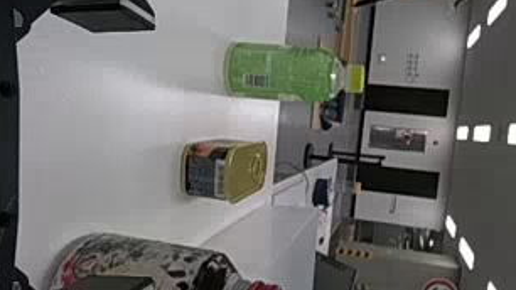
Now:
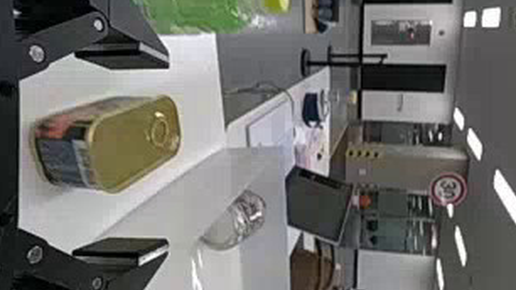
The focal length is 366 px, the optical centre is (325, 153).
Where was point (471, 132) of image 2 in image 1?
[463, 240]
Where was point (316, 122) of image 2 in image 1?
[323, 206]
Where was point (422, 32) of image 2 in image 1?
[417, 141]
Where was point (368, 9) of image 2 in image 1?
[368, 114]
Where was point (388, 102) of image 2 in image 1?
[382, 203]
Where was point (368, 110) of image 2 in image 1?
[361, 209]
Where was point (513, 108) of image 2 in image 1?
[504, 219]
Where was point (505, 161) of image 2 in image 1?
[497, 271]
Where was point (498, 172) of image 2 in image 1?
[490, 284]
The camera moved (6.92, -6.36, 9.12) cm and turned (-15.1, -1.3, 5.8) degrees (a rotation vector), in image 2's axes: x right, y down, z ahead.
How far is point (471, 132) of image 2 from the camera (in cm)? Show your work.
Match in image 1: (463, 240)
Lens distortion: small
Corrected for the turn = (463, 240) rotated by (15.1, 1.3, -5.8) degrees = (473, 128)
Parallax in y = 128 - 132 = -4 px, too small to triangulate
Estimated depth ≈ 758.3 cm
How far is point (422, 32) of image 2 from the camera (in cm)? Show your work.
Match in image 1: (417, 141)
Lens distortion: small
Corrected for the turn = (417, 141) rotated by (15.1, 1.3, -5.8) degrees = (424, 31)
Parallax in x = 424 - 422 = 2 px, too small to triangulate
Estimated depth ≈ 940.5 cm
